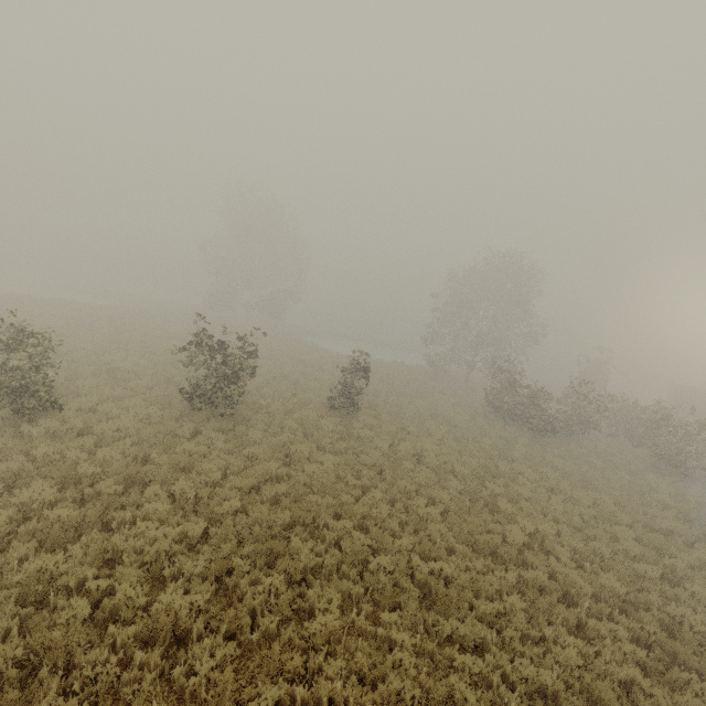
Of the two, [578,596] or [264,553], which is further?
[578,596]

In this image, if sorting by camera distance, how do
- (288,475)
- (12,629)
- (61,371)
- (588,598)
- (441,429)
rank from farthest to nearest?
(441,429) > (61,371) > (288,475) > (588,598) > (12,629)

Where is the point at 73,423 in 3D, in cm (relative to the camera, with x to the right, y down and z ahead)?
(-823, 206, 1039)

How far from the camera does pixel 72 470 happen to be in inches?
335

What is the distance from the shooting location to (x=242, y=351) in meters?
13.7

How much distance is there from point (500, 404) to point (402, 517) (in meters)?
17.4

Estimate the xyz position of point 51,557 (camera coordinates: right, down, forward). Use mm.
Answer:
(-4904, 3326, 5738)

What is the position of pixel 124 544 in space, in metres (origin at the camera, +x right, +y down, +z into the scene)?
(-4.36, 3.65, 6.73)

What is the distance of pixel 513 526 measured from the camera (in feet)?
33.6

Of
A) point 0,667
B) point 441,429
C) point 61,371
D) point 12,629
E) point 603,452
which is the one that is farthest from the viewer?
point 603,452

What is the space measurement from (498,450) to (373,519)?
10.0 meters

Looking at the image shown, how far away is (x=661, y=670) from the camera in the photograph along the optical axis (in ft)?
22.8

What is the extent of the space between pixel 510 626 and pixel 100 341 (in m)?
23.9

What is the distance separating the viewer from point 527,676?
5836mm

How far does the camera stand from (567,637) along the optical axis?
6840 mm

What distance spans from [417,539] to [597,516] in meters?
7.85

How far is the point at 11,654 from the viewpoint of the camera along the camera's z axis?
14.4 ft

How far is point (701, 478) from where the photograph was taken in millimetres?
20516

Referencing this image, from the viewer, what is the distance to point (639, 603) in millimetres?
8570

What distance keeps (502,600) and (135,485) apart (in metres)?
9.25

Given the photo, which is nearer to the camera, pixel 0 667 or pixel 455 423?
pixel 0 667

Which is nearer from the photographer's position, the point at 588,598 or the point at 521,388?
the point at 588,598
